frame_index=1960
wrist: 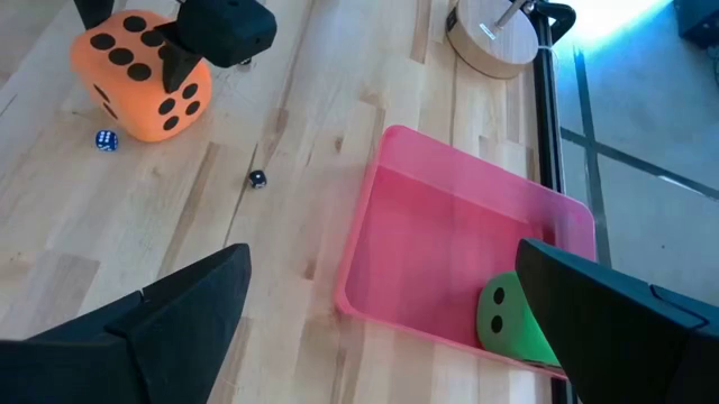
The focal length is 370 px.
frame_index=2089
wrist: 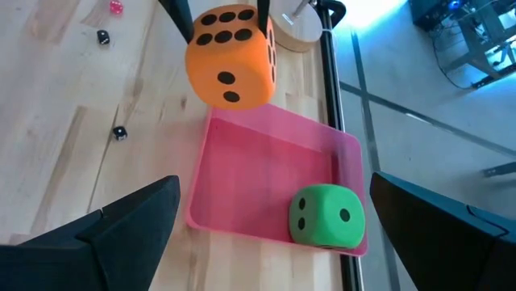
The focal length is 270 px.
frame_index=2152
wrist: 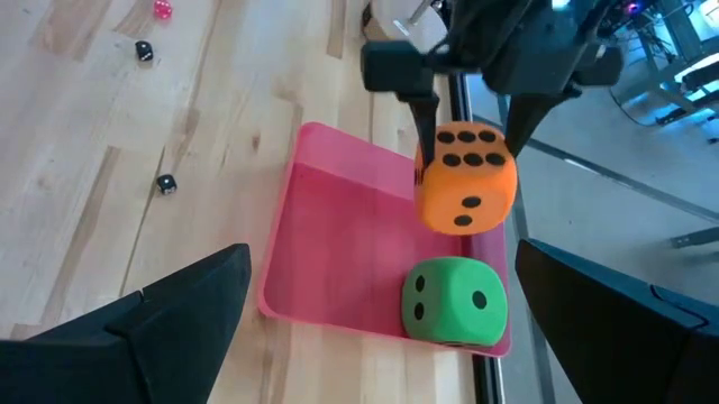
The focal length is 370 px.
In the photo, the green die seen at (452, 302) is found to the right of the gripper.
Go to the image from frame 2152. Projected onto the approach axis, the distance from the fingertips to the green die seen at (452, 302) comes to 7.4 inches.
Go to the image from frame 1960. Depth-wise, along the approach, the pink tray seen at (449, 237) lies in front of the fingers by 10.9 inches.
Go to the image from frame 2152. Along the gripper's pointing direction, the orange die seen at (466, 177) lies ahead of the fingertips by 7.7 inches.
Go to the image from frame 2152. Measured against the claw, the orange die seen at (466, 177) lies right.
